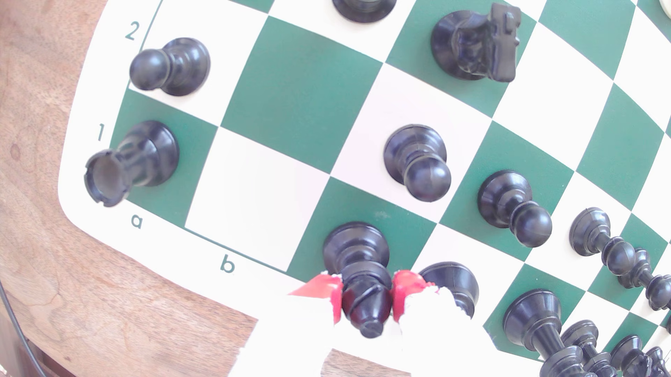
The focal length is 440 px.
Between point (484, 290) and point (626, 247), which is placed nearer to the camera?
point (626, 247)

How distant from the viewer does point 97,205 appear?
0.436ft

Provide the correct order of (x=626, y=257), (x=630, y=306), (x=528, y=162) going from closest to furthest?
(x=626, y=257) < (x=528, y=162) < (x=630, y=306)

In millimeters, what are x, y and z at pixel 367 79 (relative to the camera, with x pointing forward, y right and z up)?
(123, 4, 35)

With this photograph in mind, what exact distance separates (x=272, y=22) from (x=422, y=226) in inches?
3.15

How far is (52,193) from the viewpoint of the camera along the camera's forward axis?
133mm

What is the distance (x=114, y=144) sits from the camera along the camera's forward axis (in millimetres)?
127

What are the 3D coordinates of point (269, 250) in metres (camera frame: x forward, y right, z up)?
(0.140, -0.027, -0.018)

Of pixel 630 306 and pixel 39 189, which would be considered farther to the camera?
pixel 630 306

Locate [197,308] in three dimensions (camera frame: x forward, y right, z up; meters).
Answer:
(0.150, -0.059, -0.042)

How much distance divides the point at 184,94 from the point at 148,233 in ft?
0.171

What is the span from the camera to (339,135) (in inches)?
5.06

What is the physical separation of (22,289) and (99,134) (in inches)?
4.34

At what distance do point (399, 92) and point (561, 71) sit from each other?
0.186 feet

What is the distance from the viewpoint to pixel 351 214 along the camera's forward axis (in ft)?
0.449

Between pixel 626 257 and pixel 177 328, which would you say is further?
pixel 177 328

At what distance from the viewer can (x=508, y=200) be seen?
125 mm

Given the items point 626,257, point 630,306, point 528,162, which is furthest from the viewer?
point 630,306

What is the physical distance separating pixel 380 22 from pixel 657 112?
0.116 meters

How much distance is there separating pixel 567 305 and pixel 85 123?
20.0 centimetres

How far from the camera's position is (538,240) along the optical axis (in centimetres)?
10.8

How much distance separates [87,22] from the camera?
11.2 centimetres

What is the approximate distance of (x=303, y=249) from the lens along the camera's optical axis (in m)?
0.140
